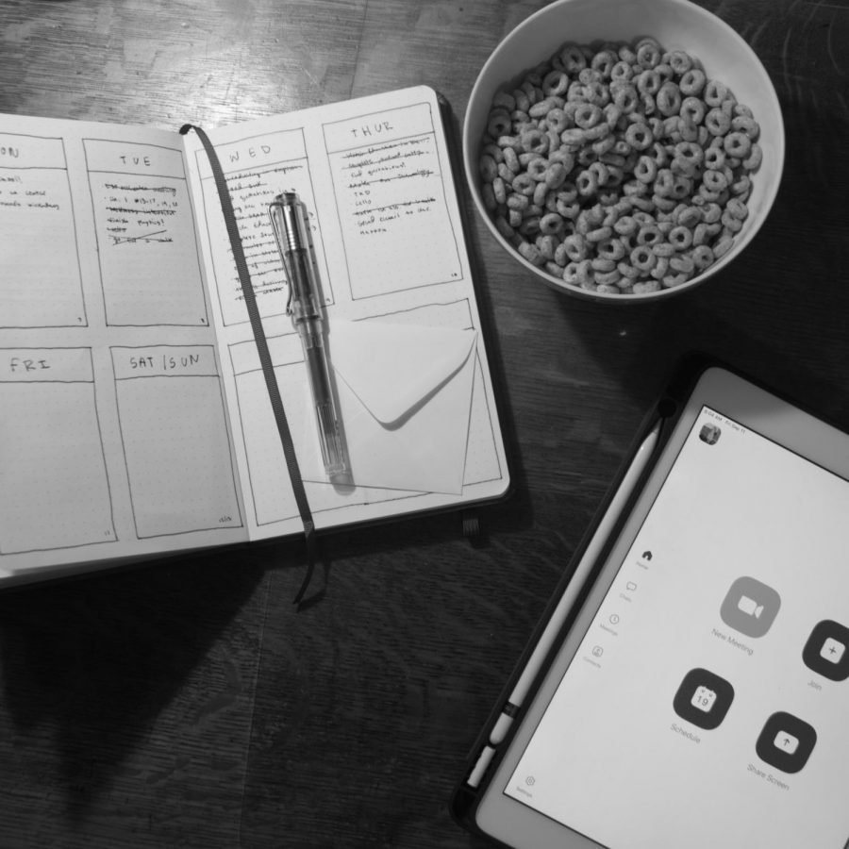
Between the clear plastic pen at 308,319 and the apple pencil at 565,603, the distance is 176 millimeters.
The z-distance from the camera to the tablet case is 501 millimeters.
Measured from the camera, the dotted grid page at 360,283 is 529 millimeters away.
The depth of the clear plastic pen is 521 millimeters.
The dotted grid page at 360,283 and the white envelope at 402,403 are 61 millimeters apart.
